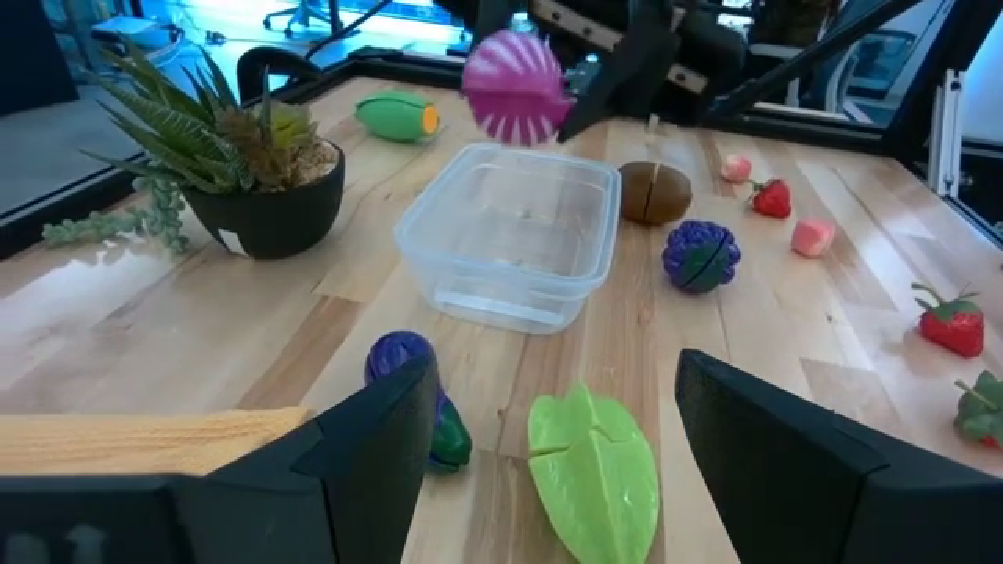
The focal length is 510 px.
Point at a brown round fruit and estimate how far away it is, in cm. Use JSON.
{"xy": [655, 198], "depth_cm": 40.7}
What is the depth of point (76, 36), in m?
3.158
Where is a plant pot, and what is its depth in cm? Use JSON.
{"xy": [270, 224], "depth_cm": 31.2}
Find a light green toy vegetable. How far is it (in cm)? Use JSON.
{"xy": [593, 470], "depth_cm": 18.8}
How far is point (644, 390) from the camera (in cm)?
27.6
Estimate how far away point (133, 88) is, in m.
0.276
